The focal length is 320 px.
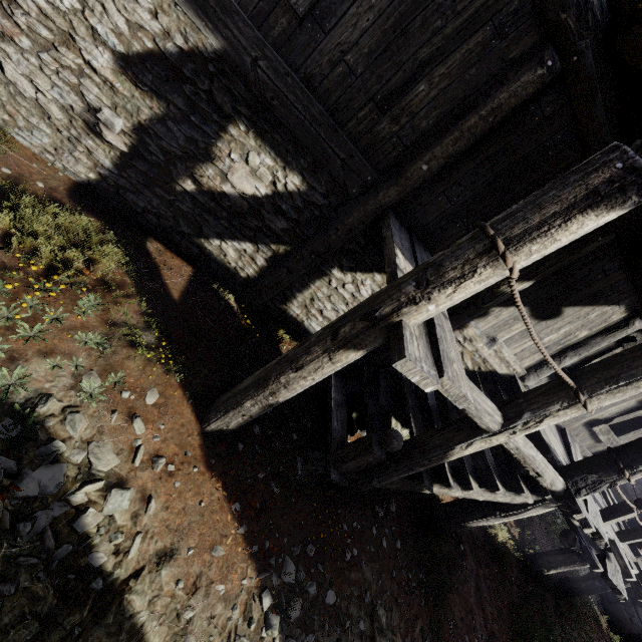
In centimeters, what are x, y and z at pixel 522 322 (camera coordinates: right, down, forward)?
(354, 3, 564)

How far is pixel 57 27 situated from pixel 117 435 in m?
4.10

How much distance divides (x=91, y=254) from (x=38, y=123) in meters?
1.64

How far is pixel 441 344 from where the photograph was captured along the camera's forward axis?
2.93m

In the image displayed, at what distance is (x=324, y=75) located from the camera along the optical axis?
346 cm

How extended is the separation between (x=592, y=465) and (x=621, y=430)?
4.82 meters

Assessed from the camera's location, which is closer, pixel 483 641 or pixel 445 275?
pixel 445 275

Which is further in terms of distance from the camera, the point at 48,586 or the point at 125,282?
the point at 125,282

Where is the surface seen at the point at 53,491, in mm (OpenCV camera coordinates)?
(-2168, 1379, 2604)

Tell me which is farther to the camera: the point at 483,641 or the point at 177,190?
the point at 483,641

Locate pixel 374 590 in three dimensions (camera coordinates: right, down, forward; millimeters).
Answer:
(739, 3707, 4418)

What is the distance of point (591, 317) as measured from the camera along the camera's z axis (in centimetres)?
560

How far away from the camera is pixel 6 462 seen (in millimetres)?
2469

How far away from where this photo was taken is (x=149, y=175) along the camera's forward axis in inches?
162

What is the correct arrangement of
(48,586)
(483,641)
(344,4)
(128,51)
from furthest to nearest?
(483,641) > (128,51) > (344,4) > (48,586)

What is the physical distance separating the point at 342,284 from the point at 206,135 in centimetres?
270

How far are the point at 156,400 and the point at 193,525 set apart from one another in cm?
133

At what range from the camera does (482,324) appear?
567cm

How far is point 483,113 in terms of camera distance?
3.56m

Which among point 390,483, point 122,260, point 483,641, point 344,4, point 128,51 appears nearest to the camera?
point 344,4

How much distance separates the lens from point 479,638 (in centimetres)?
556

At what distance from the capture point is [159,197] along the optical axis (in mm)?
4301

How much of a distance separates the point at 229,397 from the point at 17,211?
2.99 metres
